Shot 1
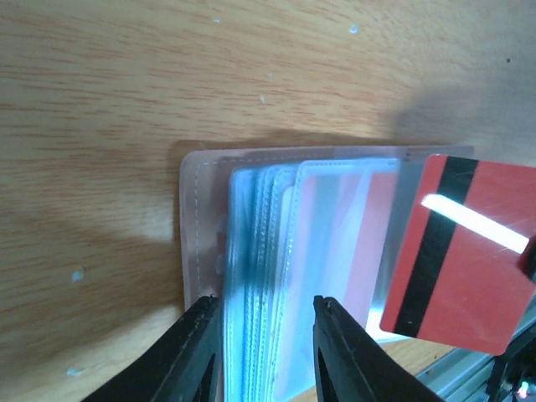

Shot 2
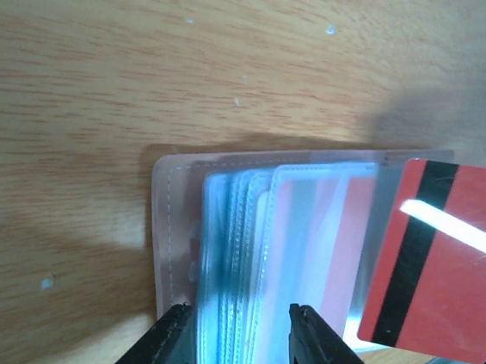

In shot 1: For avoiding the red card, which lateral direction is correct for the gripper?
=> left
